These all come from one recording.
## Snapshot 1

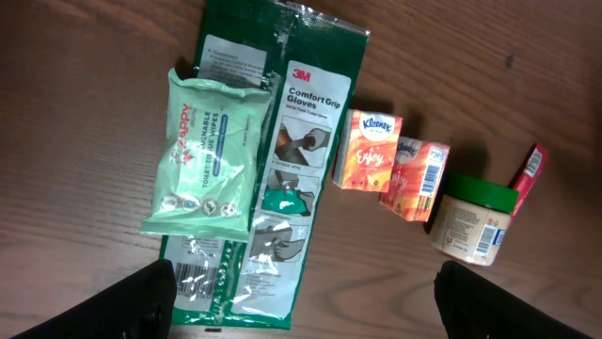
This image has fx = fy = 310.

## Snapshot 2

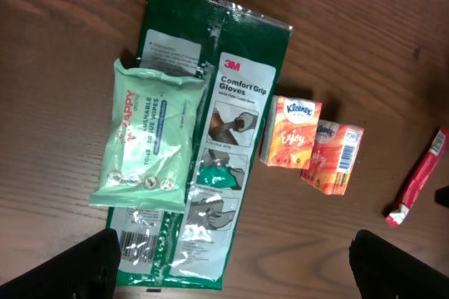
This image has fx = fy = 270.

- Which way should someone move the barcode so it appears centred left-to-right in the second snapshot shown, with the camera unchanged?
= right
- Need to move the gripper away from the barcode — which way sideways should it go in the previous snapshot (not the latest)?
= right
